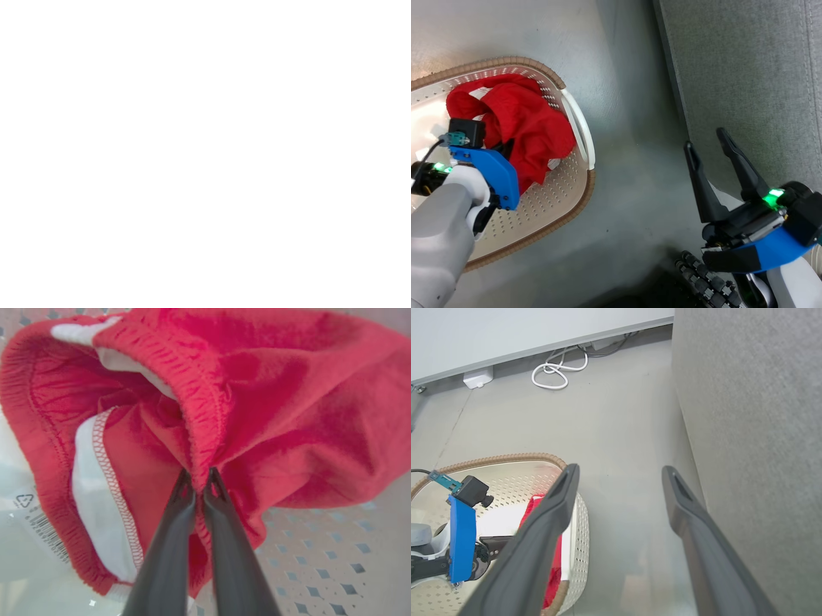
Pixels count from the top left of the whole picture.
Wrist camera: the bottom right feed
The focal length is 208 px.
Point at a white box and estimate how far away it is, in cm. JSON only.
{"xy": [478, 378], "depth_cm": 68.5}
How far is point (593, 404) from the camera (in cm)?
56.4
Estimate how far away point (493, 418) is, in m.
0.606
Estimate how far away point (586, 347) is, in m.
0.687
